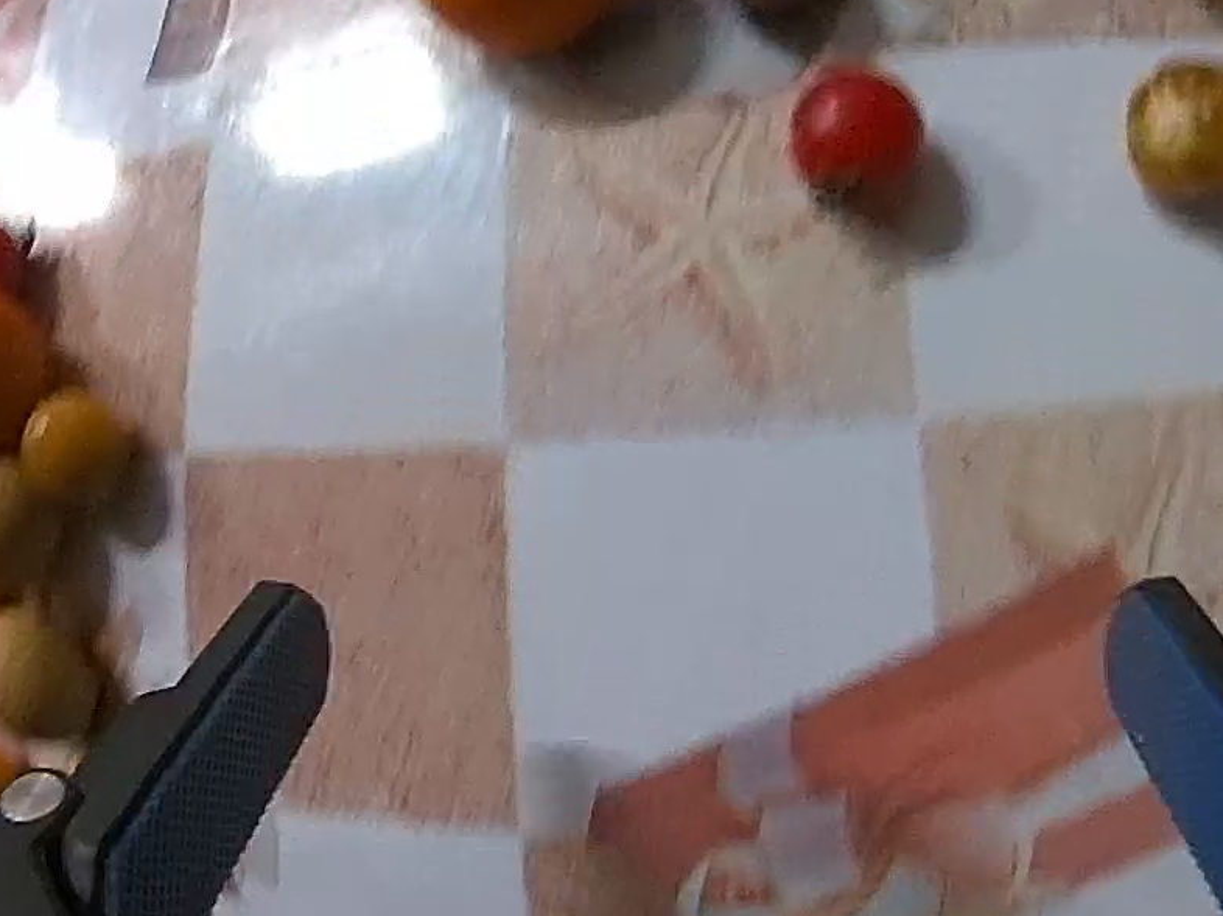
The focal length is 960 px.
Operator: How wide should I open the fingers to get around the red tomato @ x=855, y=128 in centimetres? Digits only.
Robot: 2.0
